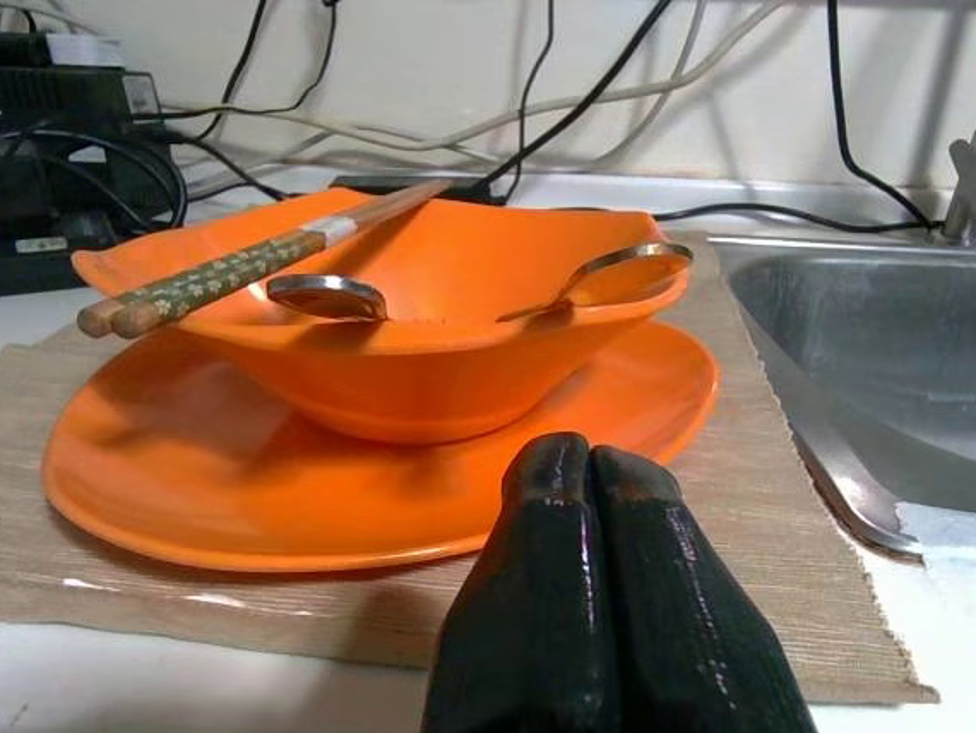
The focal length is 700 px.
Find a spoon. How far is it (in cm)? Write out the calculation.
Position in the image: (326, 297)
Opposite edges: (324, 318), (326, 274)
Size in pixels = sqrt((326 - 324)^2 + (318 - 274)^2) = 44 px
Actual size ≈ 1.1 cm
Depth = focal length * actual size / size in pixels = 700 * 1.1 / 44 = 17.5 cm
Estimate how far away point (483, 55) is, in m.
0.572
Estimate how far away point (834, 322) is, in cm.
56.5
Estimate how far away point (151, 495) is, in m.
0.185
